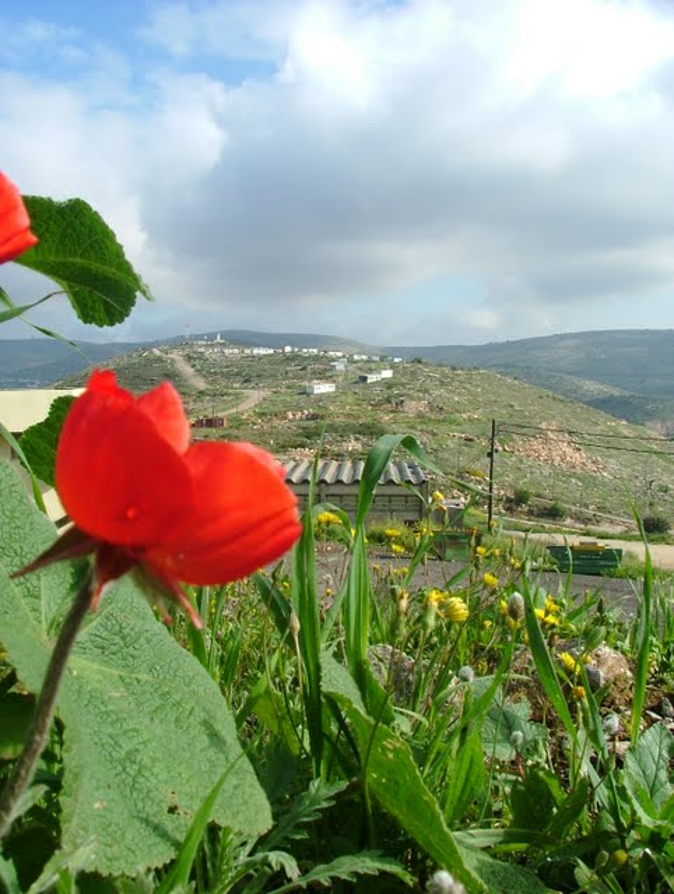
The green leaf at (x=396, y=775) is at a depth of 59.9 centimeters.
